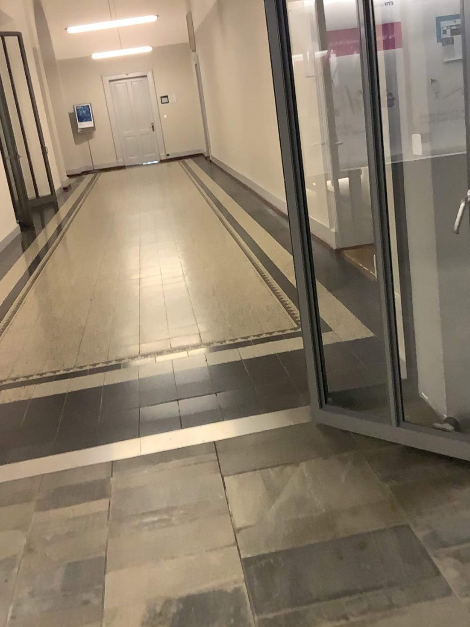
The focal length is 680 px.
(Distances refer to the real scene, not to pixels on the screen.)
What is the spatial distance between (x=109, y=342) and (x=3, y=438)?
1.21 metres

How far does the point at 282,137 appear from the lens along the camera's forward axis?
109 inches

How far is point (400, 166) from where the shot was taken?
8.94 feet

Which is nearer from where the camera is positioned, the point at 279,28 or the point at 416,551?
the point at 416,551

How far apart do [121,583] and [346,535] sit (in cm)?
75

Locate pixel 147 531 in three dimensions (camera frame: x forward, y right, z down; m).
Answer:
(2.50, -0.31, 0.78)

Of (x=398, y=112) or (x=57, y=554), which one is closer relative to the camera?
(x=57, y=554)

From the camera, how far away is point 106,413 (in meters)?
3.49

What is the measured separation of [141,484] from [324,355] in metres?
1.34

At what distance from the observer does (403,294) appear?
309 cm

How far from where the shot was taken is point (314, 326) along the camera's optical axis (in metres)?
3.16

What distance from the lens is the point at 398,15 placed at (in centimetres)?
269

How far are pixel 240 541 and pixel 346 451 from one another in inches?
26.7

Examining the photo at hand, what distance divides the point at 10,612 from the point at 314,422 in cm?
145

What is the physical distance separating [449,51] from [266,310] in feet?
7.92

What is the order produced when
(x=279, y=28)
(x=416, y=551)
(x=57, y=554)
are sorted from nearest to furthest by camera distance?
(x=416, y=551) → (x=57, y=554) → (x=279, y=28)

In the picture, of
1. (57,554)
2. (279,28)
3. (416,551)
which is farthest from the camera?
(279,28)

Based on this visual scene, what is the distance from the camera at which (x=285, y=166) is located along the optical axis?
2790 millimetres

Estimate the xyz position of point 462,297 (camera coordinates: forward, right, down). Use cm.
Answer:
(269, 89, -6)

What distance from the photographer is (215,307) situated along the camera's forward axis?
4.81 meters

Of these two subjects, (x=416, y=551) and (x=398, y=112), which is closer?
(x=416, y=551)

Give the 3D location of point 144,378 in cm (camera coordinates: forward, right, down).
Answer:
(386, -51, 36)

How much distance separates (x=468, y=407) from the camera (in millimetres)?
2715
